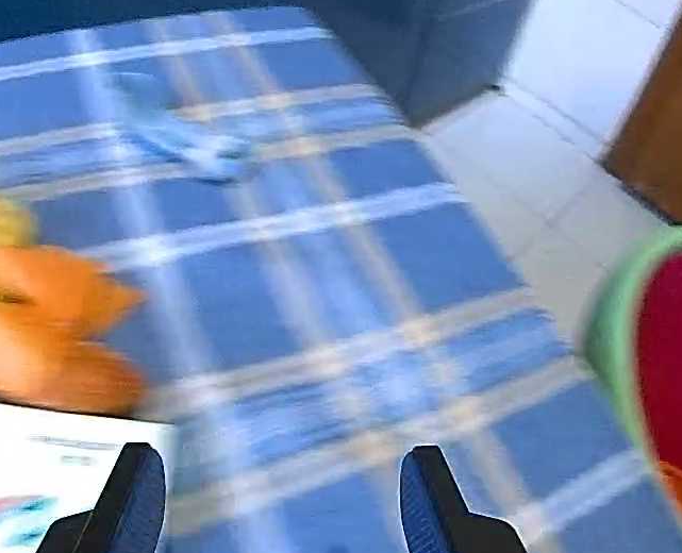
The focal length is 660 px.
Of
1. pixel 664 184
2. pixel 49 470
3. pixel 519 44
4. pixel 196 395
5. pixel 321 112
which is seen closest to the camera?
pixel 49 470

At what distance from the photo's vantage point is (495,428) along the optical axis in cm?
23.4

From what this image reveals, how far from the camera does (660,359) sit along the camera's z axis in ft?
1.415

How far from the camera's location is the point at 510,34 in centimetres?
129.0

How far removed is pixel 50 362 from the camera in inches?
7.03

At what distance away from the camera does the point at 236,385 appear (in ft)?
0.728

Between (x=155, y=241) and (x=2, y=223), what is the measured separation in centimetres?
6.3

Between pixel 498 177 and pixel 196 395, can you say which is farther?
pixel 498 177

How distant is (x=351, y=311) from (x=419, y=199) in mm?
80

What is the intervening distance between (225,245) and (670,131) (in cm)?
117.2

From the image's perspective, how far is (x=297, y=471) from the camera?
8.12 inches

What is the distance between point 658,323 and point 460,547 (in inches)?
14.59

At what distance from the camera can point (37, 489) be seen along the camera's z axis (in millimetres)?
164

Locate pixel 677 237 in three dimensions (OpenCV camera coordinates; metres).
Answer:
(0.197, -0.023, 0.348)

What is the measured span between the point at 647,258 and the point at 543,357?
11.5cm

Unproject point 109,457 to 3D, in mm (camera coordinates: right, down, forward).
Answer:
(-66, 52, 175)

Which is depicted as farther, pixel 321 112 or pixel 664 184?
pixel 664 184

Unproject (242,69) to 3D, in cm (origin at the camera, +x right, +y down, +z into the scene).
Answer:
(-5.4, -11.5, 35.0)

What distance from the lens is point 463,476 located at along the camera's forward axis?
21.8cm

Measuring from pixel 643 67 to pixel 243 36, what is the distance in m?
1.089

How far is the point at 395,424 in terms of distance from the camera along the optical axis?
22.6cm

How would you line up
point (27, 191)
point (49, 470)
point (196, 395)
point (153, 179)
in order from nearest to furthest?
1. point (49, 470)
2. point (196, 395)
3. point (27, 191)
4. point (153, 179)

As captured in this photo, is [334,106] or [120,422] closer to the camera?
[120,422]
